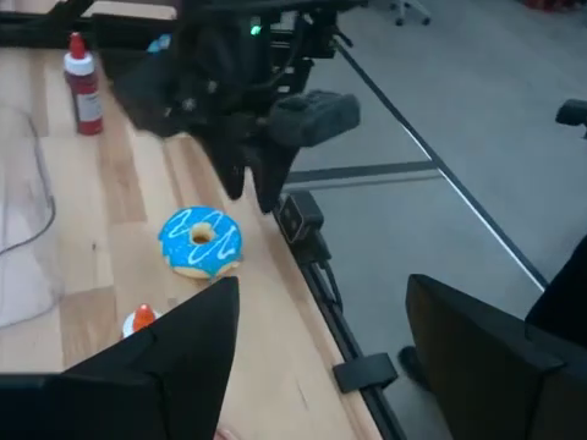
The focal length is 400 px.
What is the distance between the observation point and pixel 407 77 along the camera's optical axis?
289.9 centimetres

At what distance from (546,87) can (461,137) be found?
162.1cm

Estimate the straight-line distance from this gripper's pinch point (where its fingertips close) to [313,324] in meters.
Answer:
0.301

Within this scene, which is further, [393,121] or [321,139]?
[393,121]

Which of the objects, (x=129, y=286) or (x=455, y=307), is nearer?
(x=455, y=307)

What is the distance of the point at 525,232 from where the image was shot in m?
2.000

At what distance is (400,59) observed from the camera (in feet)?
10.140

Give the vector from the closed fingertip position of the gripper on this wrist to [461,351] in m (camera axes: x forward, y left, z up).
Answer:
(-0.030, -0.024, -0.006)

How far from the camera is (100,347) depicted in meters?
0.332

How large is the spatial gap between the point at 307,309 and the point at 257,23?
0.270 m

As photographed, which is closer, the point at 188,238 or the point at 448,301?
the point at 448,301

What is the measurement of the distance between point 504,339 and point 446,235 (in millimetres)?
1925

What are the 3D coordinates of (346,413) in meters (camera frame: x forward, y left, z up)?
(0.347, -0.047, -0.171)

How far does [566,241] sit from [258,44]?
7.548 feet

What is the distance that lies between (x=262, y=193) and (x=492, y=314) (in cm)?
23.9

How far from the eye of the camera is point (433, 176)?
2.159 metres

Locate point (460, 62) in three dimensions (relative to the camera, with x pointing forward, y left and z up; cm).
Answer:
(334.9, -141.1, 132.9)

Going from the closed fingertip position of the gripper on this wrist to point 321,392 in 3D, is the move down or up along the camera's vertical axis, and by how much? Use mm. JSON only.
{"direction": "down", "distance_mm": 135}

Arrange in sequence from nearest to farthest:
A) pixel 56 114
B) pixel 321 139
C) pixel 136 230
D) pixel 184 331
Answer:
pixel 184 331
pixel 321 139
pixel 136 230
pixel 56 114

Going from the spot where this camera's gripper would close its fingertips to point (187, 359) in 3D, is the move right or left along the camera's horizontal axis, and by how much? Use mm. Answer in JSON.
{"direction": "left", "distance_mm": 28}

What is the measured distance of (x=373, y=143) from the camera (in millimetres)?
2232

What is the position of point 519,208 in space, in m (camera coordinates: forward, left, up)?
(2.136, -1.221, 0.063)

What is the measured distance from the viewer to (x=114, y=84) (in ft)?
0.789

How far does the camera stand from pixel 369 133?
2.289 m

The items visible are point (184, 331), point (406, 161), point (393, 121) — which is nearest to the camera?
point (184, 331)

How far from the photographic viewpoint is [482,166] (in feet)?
7.628

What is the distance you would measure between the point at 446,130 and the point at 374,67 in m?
0.753
